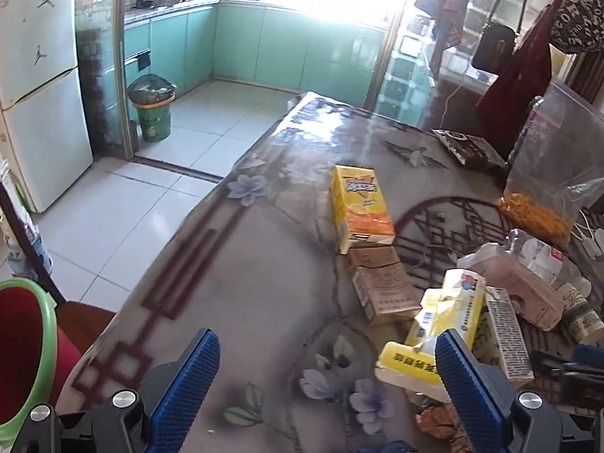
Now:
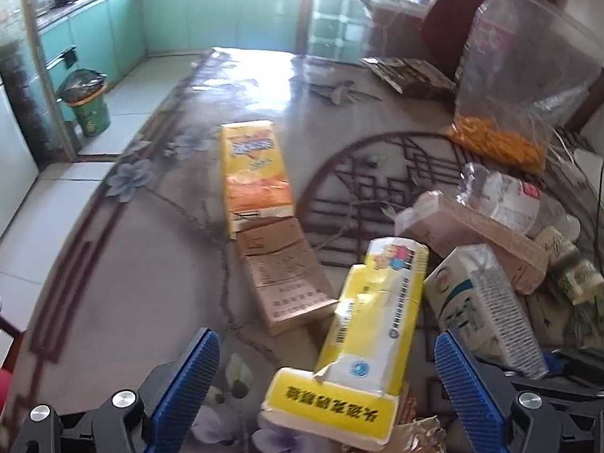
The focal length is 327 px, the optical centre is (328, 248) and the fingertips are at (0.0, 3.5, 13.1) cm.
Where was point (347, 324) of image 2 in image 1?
[425, 325]
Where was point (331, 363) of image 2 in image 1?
[423, 341]
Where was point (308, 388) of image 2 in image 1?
[409, 355]
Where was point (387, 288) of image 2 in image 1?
[460, 300]
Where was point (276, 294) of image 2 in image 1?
[379, 296]
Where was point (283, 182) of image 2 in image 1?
[387, 218]
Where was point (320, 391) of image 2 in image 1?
[417, 357]
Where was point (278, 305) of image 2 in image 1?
[381, 303]
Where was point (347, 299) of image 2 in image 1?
[425, 309]
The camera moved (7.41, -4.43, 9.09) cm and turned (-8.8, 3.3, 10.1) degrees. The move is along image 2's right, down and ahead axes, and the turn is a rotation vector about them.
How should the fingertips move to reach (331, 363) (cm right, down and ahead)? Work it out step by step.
Match in image 1: (423, 341)
Lens distortion: small
With the camera's turn undone = (423, 341) rotated by (8.8, -3.3, -10.1) degrees = (411, 272)
Shift in y = 272 - 363 = -91 px
Pixels from centre = 272 - 248 = 24 px
Depth = (focal length · move down - pixels from centre · move ahead) / shift = (327 · (-4.43) - 24 · 9.09) / (-91) = (-1448.61 - 218.16) / (-91) = -1666.77 / (-91) = 18.3 cm
Right of the camera ≈ 0.2 cm
Down from the camera ≈ 6.7 cm
From the fingertips = (right, down, depth) - fingertips = (0.2, 6.7, 18.3) - (0.0, 3.5, 13.1) = (0.2, 3.2, 5.2) cm
Between the fingers? no
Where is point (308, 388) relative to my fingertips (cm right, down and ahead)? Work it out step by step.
Match in image 1: (409, 355)
Lens distortion: small
With the camera's turn undone = (409, 355) rotated by (8.8, -3.3, -10.1) degrees = (399, 288)
Shift in y = 288 - 388 = -100 px
Pixels from centre = 288 - 248 = 40 px
Depth = (focal length · move down - pixels from centre · move ahead) / shift = (327 · (-4.43) - 40 · 9.09) / (-100) = (-1448.61 - 363.6) / (-100) = -1812.21 / (-100) = 18.1 cm
Right of the camera ≈ -1.2 cm
Down from the camera ≈ 8.3 cm
From the fingertips = (right, down, depth) - fingertips = (-1.2, 8.3, 18.1) - (0.0, 3.5, 13.1) = (-1.2, 4.8, 5.0) cm
Between the fingers? no
